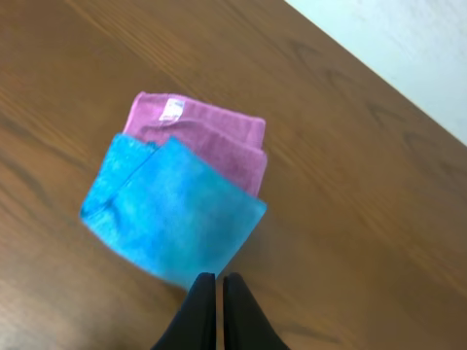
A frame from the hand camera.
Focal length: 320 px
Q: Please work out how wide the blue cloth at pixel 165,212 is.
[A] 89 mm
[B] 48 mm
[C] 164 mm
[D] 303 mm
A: C
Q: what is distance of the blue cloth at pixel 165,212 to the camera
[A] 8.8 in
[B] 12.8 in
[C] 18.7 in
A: B
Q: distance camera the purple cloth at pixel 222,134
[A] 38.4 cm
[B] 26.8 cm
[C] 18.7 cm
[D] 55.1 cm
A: A
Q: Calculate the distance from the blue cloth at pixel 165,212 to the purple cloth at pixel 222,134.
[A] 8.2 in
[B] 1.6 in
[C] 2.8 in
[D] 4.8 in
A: D
